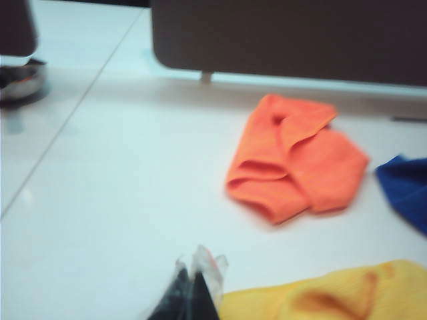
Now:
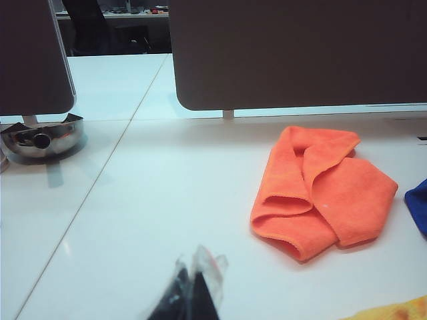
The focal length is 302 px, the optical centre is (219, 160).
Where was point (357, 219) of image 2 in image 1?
[330, 188]
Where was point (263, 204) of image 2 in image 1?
[238, 167]
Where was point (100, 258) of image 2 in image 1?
[63, 210]
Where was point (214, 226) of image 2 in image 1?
[188, 186]
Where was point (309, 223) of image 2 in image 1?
[283, 188]
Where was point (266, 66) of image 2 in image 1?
[251, 29]
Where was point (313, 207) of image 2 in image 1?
[288, 174]
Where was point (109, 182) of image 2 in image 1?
[75, 134]
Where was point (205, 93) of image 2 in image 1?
[185, 50]
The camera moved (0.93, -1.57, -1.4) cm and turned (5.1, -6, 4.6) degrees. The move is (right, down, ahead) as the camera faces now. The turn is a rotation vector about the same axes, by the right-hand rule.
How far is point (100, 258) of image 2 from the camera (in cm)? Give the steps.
Match in image 1: (63, 210)
Lens distortion: small
Without the rotation = (63, 210) rotated by (-5.1, 6, -4.6) degrees = (104, 246)
Parallax in y = 246 - 258 = -12 px
Pixels from centre = 246 - 160 = 86 px
Depth = (focal length * move down - pixels from centre * move ahead) / parallax = (302 * (-1.57) - 86 * (-1.4)) / (-12) = (-474.14 - (-120.4)) / (-12) = -353.74 / (-12) = 29.5 cm
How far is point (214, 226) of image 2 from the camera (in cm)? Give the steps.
Match in image 1: (188, 186)
Lens distortion: small
Without the rotation = (188, 186) rotated by (-5.1, 6, -4.6) degrees = (223, 214)
Parallax in y = 214 - 226 = -12 px
Pixels from centre = 214 - 160 = 54 px
Depth = (focal length * move down - pixels from centre * move ahead) / parallax = (302 * (-1.57) - 54 * (-1.4)) / (-12) = (-474.14 - (-75.6)) / (-12) = -398.54 / (-12) = 33.2 cm
